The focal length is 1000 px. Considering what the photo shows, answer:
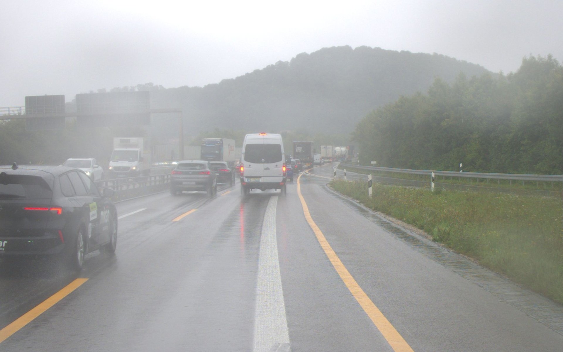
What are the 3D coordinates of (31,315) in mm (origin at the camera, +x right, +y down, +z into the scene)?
(-2433, 1397, 9861)

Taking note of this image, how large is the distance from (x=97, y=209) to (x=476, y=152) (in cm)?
6542

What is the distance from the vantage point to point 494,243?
56.3ft

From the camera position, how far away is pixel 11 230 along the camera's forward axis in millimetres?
12187

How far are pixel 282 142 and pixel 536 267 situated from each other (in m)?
28.9

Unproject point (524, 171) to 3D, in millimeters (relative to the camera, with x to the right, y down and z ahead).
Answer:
(15951, -90, 65396)

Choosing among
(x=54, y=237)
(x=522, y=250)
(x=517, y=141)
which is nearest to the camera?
(x=54, y=237)

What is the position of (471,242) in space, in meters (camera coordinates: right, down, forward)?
(3.33, 1.21, 17.43)

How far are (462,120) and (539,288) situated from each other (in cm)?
6816

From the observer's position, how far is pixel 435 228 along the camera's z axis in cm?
2183

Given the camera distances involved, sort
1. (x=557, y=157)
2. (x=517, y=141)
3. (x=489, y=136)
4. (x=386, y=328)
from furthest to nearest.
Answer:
(x=489, y=136), (x=517, y=141), (x=557, y=157), (x=386, y=328)

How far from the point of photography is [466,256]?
1636cm

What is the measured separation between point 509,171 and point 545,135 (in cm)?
540

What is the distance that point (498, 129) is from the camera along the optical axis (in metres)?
71.5

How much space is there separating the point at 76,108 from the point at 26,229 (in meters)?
1.63

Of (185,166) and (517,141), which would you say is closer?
(185,166)

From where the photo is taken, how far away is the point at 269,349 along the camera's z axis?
8012 mm

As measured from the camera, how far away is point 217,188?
42295mm

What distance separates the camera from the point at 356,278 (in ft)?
42.8

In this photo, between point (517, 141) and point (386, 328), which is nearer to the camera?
point (386, 328)

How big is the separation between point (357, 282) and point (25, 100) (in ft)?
15.3

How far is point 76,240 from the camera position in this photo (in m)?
12.5

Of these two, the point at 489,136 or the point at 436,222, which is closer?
the point at 436,222
